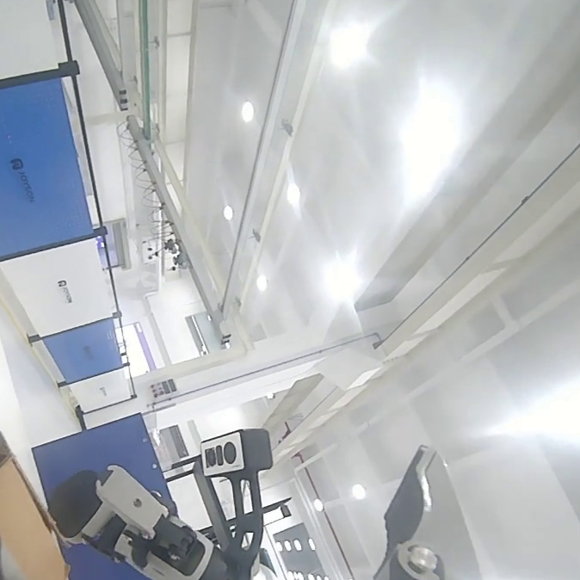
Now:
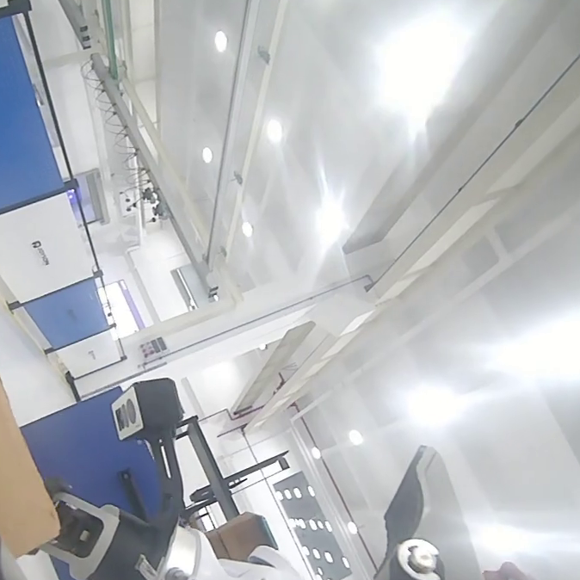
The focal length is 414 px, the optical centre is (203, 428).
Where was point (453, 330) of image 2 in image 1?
[459, 390]
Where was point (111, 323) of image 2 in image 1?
[125, 362]
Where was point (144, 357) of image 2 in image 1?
[153, 397]
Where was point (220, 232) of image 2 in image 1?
[236, 284]
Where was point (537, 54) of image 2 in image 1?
[545, 137]
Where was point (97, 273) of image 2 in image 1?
[116, 314]
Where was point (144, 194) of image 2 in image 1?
[166, 244]
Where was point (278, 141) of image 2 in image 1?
[296, 204]
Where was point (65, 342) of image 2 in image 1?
[79, 377]
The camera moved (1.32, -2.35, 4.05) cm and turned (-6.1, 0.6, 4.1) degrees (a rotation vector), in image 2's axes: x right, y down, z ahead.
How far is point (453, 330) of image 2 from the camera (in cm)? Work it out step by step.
Same point in image 1: (459, 390)
Lens distortion: small
With the camera's turn undone = (459, 390) rotated by (6.1, -0.6, -4.1) degrees = (453, 327)
Disparity in y = 327 − 330 = -3 px, too small to triangulate
Depth by eye ≈ 499.2 cm
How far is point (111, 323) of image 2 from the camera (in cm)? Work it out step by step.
Same point in image 1: (125, 362)
Lens distortion: small
With the camera's turn undone = (125, 362) rotated by (6.1, -0.6, -4.1) degrees = (112, 322)
Disparity in x = 112 − 111 = 1 px, too small to triangulate
Depth by eye ≈ 526.9 cm
